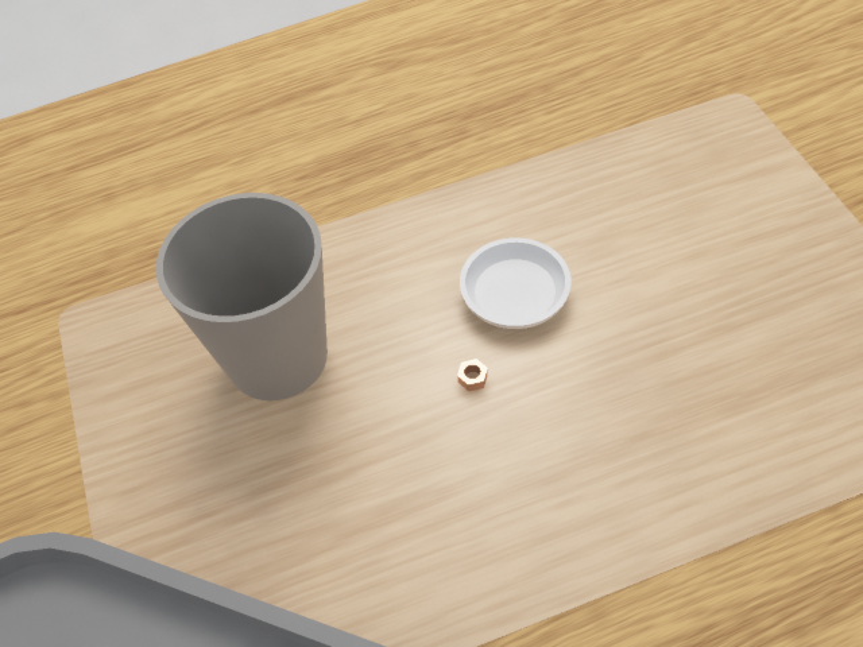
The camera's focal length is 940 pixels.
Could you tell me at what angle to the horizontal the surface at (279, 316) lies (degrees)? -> 83°.
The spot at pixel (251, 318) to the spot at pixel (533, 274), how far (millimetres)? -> 163 millimetres.
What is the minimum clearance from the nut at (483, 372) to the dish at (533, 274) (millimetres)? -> 20 millimetres.
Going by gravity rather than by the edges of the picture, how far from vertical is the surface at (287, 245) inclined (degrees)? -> 8°.
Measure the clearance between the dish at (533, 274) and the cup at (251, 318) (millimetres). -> 69 millimetres.
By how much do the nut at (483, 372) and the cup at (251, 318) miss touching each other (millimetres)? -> 65 millimetres.
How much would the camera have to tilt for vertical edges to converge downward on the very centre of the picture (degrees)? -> 36°.
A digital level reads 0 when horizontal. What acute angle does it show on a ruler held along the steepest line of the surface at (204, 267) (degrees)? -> 82°.
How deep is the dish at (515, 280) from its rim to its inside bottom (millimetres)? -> 8 millimetres.
